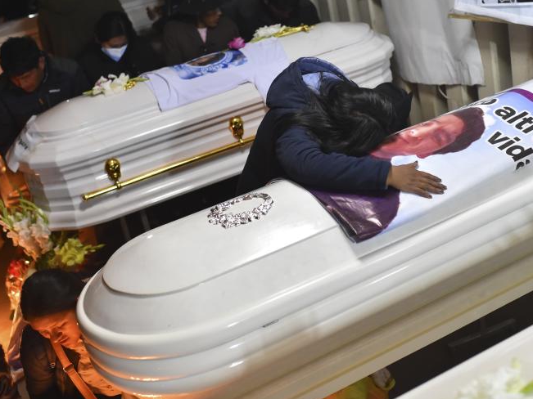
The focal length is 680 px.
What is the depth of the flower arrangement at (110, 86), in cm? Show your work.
Edge pixels: (83, 94), (144, 81)
Actual size ~ 28.7 cm
Size in pixels = sqrt((144 - 83)**2 + (94 - 81)**2) = 62 px
Distance from the camera = focal length * actual size / size in pixels = 680 * 28.7 / 62 = 314.8 cm
